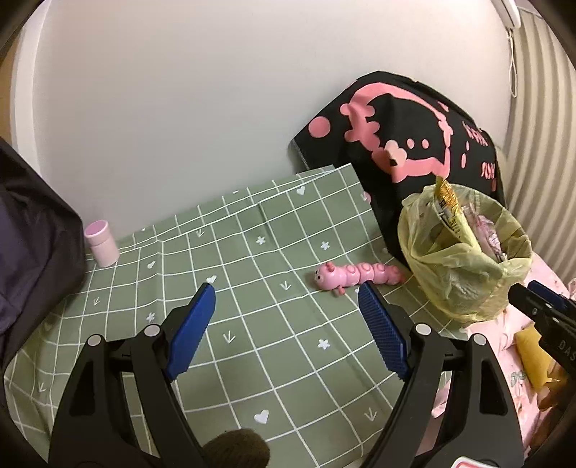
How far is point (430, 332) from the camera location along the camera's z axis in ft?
0.21

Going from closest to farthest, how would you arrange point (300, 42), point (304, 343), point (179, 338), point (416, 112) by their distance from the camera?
point (179, 338)
point (304, 343)
point (300, 42)
point (416, 112)

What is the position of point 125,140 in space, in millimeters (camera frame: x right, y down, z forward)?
(-255, -144, 263)

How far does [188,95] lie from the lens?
27.4 cm

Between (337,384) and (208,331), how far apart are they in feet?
0.51

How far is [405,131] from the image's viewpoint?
347 mm

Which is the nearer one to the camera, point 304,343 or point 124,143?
point 304,343

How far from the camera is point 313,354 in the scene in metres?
0.21

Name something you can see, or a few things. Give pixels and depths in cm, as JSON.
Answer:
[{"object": "pink caterpillar toy", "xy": [354, 275], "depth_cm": 29.1}, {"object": "green checked mat", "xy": [252, 342], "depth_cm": 22.1}, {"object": "lined bin", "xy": [465, 252], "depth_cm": 19.5}]

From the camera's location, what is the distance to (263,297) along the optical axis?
278 millimetres

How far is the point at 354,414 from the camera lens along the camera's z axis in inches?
5.96

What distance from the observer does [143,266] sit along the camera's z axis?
0.30 m

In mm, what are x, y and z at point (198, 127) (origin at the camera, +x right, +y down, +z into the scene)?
(-139, -166, 311)

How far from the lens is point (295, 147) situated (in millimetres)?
403

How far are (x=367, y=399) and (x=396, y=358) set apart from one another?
6.46 inches

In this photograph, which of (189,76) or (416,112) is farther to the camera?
(416,112)

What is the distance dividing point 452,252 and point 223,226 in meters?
0.34

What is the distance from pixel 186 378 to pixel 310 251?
260 millimetres
